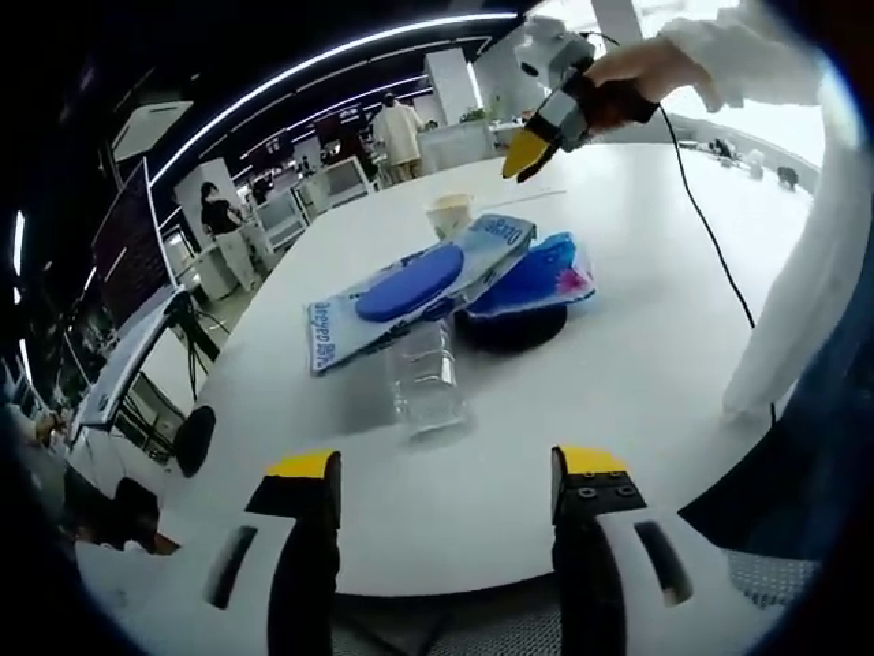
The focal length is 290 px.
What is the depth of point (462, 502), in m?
0.164
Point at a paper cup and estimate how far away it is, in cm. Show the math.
Position in the image: (451, 216)
Edges: (428, 220), (470, 212)
Size in pixels = √((470 − 428)² + (220 − 212)²) = 43 px
Physical size ≈ 5.7 cm
Depth = focal length × physical size ÷ size in pixels = 290 × 5.7 ÷ 43 = 38.4 cm
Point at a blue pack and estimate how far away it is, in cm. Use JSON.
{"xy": [553, 280], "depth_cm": 27.6}
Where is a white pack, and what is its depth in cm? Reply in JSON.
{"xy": [417, 284], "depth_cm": 23.7}
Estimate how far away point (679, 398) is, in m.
0.164
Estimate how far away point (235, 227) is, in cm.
262.7
